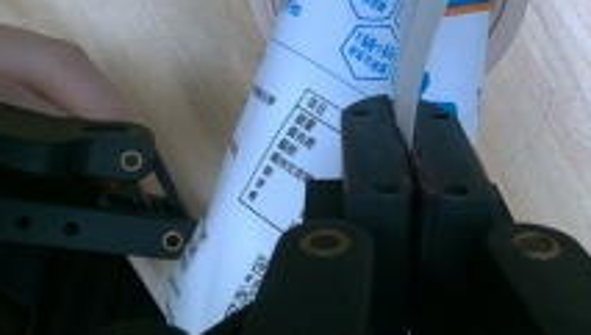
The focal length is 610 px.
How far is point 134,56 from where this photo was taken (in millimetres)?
259

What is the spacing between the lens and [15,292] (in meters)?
0.30

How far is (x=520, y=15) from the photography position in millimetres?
161

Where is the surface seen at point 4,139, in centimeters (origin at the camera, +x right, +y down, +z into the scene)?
(-6.8, -0.7, 14.7)

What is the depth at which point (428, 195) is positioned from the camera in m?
0.08

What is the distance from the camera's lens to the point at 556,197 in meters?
0.25

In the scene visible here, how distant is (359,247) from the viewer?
0.07 metres

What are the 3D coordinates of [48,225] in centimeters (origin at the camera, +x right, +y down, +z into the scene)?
(-6.4, 1.5, 16.3)

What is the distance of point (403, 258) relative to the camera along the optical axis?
0.08 meters

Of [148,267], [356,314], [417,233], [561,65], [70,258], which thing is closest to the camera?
[356,314]

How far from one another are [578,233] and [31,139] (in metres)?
0.21

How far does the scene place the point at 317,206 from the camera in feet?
0.30

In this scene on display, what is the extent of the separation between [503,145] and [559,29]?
55mm

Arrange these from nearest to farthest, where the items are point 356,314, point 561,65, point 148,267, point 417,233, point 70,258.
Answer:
1. point 356,314
2. point 417,233
3. point 561,65
4. point 148,267
5. point 70,258

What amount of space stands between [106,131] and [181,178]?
0.10 m

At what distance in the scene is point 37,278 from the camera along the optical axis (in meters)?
0.31

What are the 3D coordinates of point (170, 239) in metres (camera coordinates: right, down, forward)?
(-0.035, 0.020, 0.178)

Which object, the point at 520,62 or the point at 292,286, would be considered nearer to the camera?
the point at 292,286

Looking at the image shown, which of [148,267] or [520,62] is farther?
[148,267]

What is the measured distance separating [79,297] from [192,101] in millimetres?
126

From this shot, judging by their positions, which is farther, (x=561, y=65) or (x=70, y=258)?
(x=70, y=258)

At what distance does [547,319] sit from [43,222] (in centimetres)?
13.7

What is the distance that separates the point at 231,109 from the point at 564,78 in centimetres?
14.3
